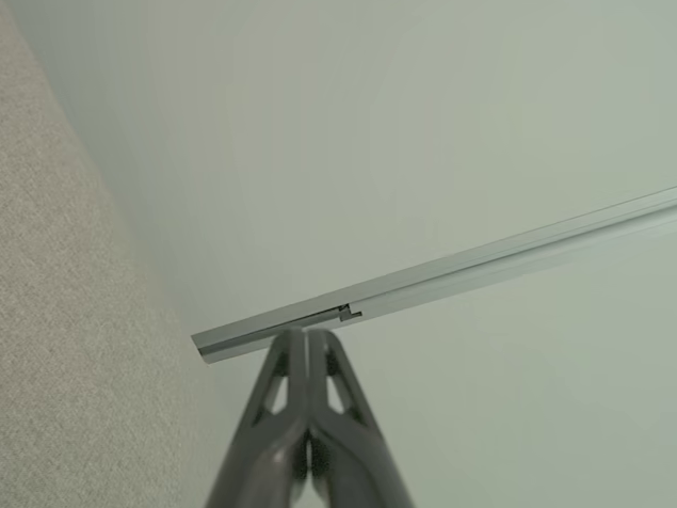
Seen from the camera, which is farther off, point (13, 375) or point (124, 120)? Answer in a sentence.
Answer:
In terms of distance to the camera, between point (13, 375) and point (124, 120) the larger belongs to point (124, 120).
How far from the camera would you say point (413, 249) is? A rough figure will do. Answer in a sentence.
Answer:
From the viewpoint of this photo, point (413, 249) is 76 centimetres away.
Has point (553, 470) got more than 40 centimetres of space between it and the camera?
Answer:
yes
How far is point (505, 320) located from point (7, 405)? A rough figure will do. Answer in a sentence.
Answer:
The real-world distance between point (505, 320) and point (7, 405) is approximately 74 centimetres.
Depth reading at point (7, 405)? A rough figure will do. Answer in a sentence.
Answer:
Seen from the camera, point (7, 405) lies at a depth of 21 centimetres.
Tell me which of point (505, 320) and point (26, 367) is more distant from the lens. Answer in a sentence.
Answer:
Between point (26, 367) and point (505, 320), the one that lies farther from the camera is point (505, 320).
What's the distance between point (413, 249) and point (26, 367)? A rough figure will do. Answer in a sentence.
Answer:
The real-world distance between point (413, 249) and point (26, 367) is approximately 59 centimetres.
